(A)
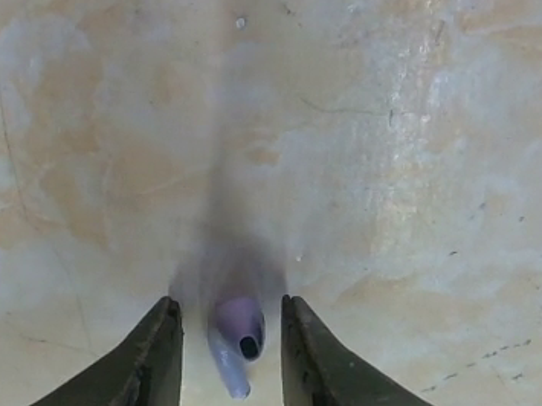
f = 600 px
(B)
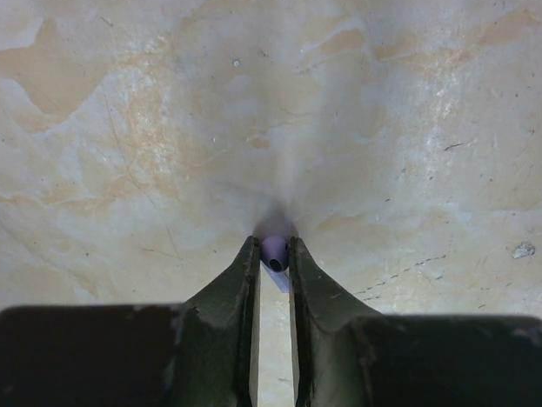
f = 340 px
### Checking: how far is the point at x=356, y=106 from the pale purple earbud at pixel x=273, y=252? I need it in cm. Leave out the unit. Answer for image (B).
6.7

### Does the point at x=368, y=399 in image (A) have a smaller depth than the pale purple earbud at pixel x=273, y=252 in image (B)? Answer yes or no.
yes

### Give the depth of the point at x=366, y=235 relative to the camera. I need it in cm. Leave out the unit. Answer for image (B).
14.5

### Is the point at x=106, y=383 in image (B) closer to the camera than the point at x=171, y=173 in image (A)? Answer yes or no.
yes

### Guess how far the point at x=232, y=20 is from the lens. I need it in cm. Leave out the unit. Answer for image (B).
11.0

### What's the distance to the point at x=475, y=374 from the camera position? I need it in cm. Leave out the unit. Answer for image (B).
3.0

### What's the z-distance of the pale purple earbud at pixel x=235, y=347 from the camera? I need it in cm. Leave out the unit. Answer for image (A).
14.5

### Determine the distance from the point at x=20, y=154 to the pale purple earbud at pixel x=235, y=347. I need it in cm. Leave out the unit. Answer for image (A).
6.8

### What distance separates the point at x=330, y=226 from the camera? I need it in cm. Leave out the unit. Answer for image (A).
14.6

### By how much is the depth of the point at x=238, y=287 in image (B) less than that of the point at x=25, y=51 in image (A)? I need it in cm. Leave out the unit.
2.9

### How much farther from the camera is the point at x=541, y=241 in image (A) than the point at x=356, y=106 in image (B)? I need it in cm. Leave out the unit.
3.6

